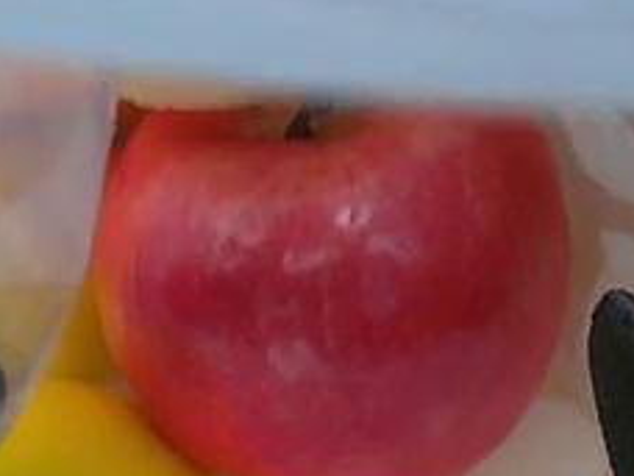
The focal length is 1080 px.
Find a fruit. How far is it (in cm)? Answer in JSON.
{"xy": [335, 304], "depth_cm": 15.5}
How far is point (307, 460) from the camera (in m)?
0.164
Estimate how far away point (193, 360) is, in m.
0.165
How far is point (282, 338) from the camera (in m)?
0.157
